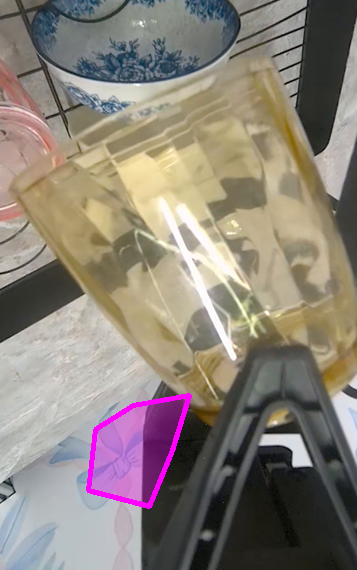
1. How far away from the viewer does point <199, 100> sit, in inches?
Looks like 4 inches.
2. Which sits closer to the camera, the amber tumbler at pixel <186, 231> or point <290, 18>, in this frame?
Going with the amber tumbler at pixel <186, 231>.
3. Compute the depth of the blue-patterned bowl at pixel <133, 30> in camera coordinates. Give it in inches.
Around 11 inches.
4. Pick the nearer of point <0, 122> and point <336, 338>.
It looks like point <336, 338> is nearer.
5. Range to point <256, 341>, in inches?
Approximately 4 inches.
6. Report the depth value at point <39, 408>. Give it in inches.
Close to 24 inches.
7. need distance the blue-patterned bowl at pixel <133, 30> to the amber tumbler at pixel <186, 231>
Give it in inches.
That's roughly 10 inches.
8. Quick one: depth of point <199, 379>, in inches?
Roughly 5 inches.
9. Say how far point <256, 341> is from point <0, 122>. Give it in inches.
roughly 6 inches
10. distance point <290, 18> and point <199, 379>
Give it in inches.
Best guess: 16 inches.
